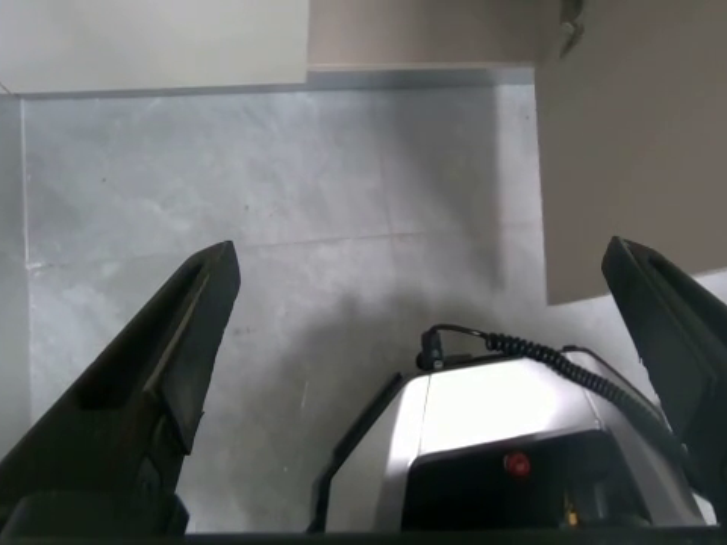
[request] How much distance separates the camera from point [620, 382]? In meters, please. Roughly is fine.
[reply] Looks like 0.60 m.
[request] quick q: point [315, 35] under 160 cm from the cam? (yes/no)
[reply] Yes
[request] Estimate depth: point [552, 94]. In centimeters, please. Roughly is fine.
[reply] 77 cm from the camera.
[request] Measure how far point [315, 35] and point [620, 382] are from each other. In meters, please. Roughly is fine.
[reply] It's about 0.65 m.
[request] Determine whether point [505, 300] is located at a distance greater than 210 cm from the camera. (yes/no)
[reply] No
